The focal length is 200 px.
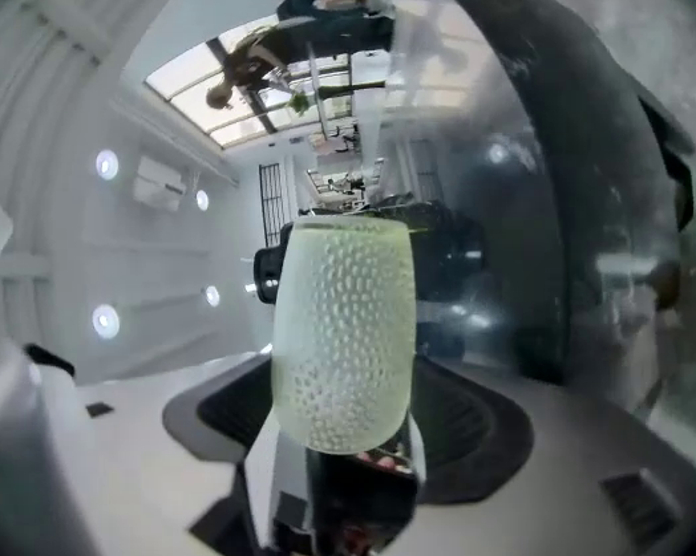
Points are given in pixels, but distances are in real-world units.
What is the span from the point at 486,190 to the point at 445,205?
49mm

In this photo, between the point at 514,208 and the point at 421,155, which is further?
the point at 421,155

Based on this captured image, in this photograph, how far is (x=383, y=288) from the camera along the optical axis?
81 mm

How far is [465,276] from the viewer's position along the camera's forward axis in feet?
0.502

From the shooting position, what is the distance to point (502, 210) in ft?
0.365

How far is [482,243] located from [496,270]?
0.073ft

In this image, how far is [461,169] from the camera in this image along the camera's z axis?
143 millimetres

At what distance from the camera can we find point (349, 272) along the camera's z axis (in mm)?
79

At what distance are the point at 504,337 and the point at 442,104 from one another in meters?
0.222

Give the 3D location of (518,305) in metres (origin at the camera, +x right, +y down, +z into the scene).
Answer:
(0.109, 0.020, 0.108)

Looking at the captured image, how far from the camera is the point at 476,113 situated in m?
0.114

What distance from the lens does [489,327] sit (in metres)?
0.131

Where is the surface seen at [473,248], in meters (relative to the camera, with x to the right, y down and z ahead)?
(0.097, -0.021, 0.142)

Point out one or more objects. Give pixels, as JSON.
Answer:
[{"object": "cup", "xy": [343, 331]}]

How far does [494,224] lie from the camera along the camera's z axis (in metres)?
0.120

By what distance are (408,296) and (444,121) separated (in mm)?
191
